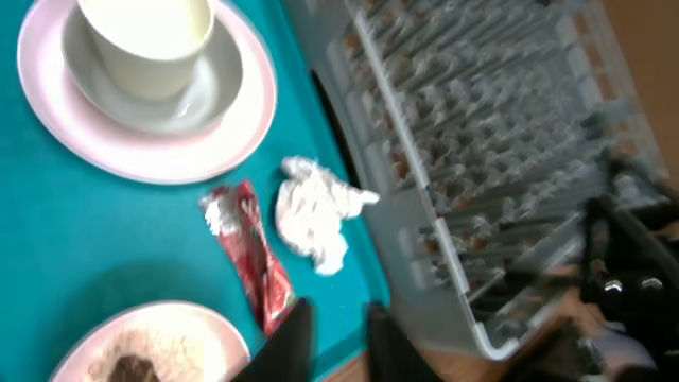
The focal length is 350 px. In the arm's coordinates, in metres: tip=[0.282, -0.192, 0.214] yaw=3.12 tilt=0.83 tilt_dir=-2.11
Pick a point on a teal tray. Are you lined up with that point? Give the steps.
Teal tray: pixel (109, 247)
Spot straight below the gripper: (210, 287)
Offset right in the picture ≈ -0.074 m
Offset up in the picture ≈ 0.029 m
Picture right, in the arm's axes = (cos(yaw), sin(yaw)) = (cos(3.12), sin(3.12)) = (-1.000, 0.022)
Picture up, in the arm's axes = (-sin(yaw), cos(yaw)) = (-0.022, -1.000)
Move = offset right × picture right + offset up × picture up = -0.074 × (-1.000, 0.022) + 0.029 × (-0.022, -1.000) = (0.073, -0.031) m
New position = tip + move = (0.282, -0.192) + (0.073, -0.031) = (0.355, -0.223) m
Length of the move = √(0.073² + (-0.031)²) = 0.079 m
Lined up (within 0.02 m)? 0.079 ≥ 0.02, so no
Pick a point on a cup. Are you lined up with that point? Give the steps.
Cup: pixel (152, 33)
Spot straight below the gripper: (210, 287)
Offset right in the picture ≈ -0.063 m
Offset up in the picture ≈ 0.155 m
Picture right, in the arm's axes = (cos(yaw), sin(yaw)) = (cos(3.12), sin(3.12)) = (-1.000, 0.022)
Picture up, in the arm's axes = (-sin(yaw), cos(yaw)) = (-0.022, -1.000)
Move = offset right × picture right + offset up × picture up = -0.063 × (-1.000, 0.022) + 0.155 × (-0.022, -1.000) = (0.060, -0.156) m
New position = tip + move = (0.282, -0.192) + (0.060, -0.156) = (0.342, -0.348) m
Length of the move = √(0.060² + (-0.156)²) = 0.167 m
Lined up (within 0.02 m)? 0.167 ≥ 0.02, so no
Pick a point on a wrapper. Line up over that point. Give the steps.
Wrapper: pixel (229, 205)
Spot straight below the gripper: (210, 287)
Offset right in the picture ≈ 0.008 m
Offset up in the picture ≈ 0.068 m
Picture right, in the arm's axes = (cos(yaw), sin(yaw)) = (cos(3.12), sin(3.12)) = (-1.000, 0.022)
Picture up, in the arm's axes = (-sin(yaw), cos(yaw)) = (-0.022, -1.000)
Move = offset right × picture right + offset up × picture up = 0.008 × (-1.000, 0.022) + 0.068 × (-0.022, -1.000) = (-0.009, -0.068) m
New position = tip + move = (0.282, -0.192) + (-0.009, -0.068) = (0.273, -0.260) m
Length of the move = √((-0.009)² + (-0.068)²) = 0.069 m
Lined up already (within 0.02 m)? 0.069 ≥ 0.02, so no
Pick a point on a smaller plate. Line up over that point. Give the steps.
Smaller plate: pixel (183, 115)
Spot straight below the gripper: (210, 287)
Offset right in the picture ≈ -0.036 m
Offset up in the picture ≈ 0.144 m
Picture right, in the arm's axes = (cos(yaw), sin(yaw)) = (cos(3.12), sin(3.12)) = (-1.000, 0.022)
Picture up, in the arm's axes = (-sin(yaw), cos(yaw)) = (-0.022, -1.000)
Move = offset right × picture right + offset up × picture up = -0.036 × (-1.000, 0.022) + 0.144 × (-0.022, -1.000) = (0.033, -0.145) m
New position = tip + move = (0.282, -0.192) + (0.033, -0.145) = (0.315, -0.337) m
Length of the move = √(0.033² + (-0.145)²) = 0.149 m
Lined up already (within 0.02 m)? 0.149 ≥ 0.02, so no
